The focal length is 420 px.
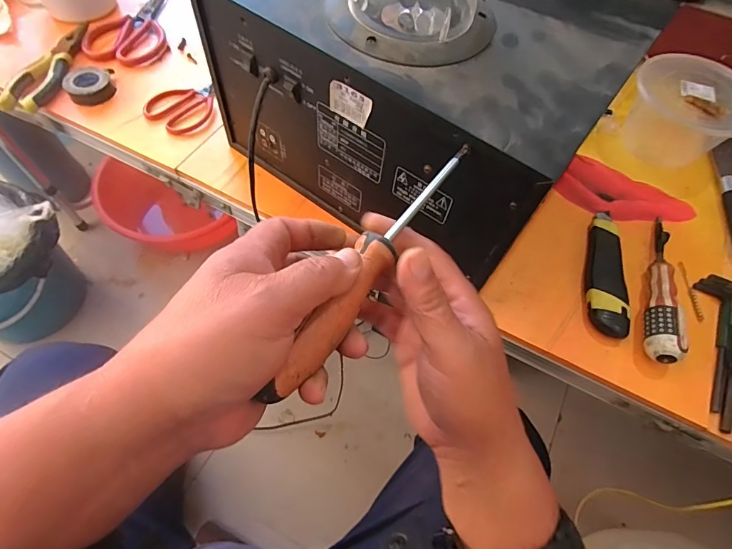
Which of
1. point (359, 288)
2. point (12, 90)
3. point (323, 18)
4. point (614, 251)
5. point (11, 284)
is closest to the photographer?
point (359, 288)

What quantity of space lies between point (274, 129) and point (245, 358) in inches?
12.46

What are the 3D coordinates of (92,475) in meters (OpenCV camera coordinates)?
(-0.109, 0.081, 0.167)

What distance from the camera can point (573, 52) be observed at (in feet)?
1.084

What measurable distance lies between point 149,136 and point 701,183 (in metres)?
0.692

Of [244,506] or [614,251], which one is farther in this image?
[244,506]

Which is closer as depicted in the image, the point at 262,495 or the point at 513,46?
the point at 513,46

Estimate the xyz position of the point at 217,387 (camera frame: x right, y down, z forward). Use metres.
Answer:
(-0.061, 0.046, 0.170)

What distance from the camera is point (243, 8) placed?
0.326 metres

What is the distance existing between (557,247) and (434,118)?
26.4cm

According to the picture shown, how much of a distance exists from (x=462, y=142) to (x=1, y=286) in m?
0.869

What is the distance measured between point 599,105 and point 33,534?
0.397m

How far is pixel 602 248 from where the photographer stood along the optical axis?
458 mm

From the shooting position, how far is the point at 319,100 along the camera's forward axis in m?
0.352

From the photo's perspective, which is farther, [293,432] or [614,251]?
[293,432]

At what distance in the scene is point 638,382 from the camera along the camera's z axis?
0.402 m

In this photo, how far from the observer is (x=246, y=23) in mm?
343

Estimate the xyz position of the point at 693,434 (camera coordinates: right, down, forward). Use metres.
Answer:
(0.310, 0.152, 0.395)

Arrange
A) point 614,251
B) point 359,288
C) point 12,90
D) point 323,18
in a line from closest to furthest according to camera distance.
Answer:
point 359,288 → point 323,18 → point 614,251 → point 12,90

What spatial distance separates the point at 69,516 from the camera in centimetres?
16.7

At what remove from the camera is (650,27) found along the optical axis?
353mm

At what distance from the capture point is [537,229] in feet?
1.582

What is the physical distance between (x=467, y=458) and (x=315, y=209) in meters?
0.311
